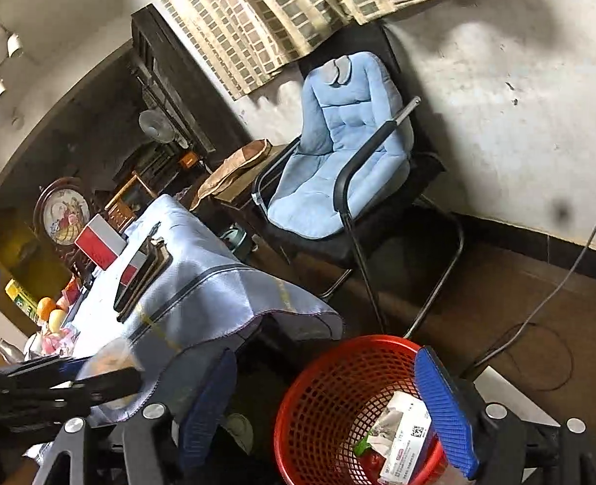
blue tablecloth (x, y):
(227, 293)
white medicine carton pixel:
(403, 438)
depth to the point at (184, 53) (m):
1.457
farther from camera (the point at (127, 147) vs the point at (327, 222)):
point at (127, 147)
